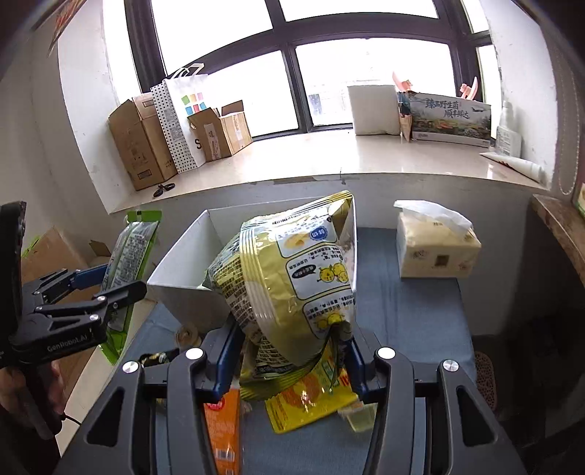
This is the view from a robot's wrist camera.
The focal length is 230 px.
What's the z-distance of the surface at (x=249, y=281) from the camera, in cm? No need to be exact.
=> 8 cm
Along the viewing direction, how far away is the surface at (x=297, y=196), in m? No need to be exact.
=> 0.46 m
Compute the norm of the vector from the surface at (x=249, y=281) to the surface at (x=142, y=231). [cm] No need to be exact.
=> 16 cm
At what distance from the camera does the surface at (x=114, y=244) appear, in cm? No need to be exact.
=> 85 cm
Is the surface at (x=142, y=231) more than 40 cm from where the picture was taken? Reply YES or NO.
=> NO
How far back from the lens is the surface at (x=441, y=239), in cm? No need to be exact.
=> 28 cm
